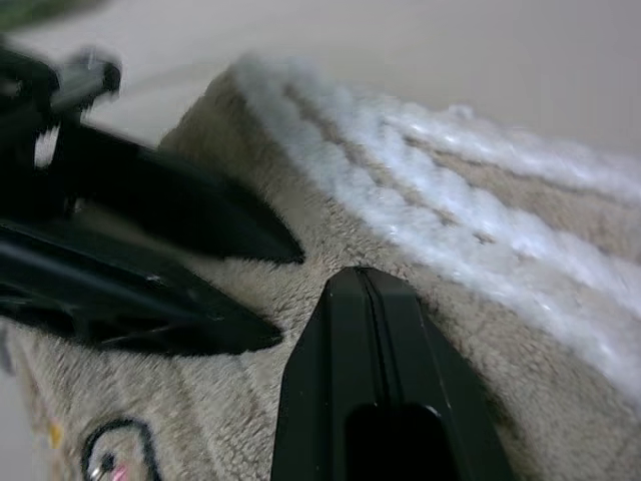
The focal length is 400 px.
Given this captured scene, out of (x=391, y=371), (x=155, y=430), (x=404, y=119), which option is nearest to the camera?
(x=391, y=371)

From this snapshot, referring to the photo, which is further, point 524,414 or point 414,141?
point 414,141

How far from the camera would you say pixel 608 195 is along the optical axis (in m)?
0.091

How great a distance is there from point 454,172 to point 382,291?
0.045 metres

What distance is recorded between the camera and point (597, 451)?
64 millimetres

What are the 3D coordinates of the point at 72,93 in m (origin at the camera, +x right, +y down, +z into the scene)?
(-0.068, -0.042, 0.111)

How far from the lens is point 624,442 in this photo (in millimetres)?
63

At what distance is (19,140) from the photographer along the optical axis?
98mm

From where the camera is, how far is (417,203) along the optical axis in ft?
0.328

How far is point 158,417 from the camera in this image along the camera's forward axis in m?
0.088

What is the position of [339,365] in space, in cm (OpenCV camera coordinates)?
(0.4, 1.9, 6.1)

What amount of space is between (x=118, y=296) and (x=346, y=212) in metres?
0.059

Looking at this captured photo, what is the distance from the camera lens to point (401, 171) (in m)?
0.108

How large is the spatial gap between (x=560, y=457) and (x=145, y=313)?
0.083 meters

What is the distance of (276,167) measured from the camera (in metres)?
0.122

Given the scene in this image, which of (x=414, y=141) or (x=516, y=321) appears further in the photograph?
(x=414, y=141)

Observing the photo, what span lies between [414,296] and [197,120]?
0.332ft

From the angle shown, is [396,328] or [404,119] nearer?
[396,328]

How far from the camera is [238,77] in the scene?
140 mm

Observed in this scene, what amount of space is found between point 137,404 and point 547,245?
0.321ft

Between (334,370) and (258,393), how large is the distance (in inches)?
1.33

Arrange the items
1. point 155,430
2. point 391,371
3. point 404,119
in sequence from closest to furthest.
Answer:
point 391,371, point 155,430, point 404,119

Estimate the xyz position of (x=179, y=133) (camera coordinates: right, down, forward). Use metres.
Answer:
(-0.047, -0.037, 0.137)
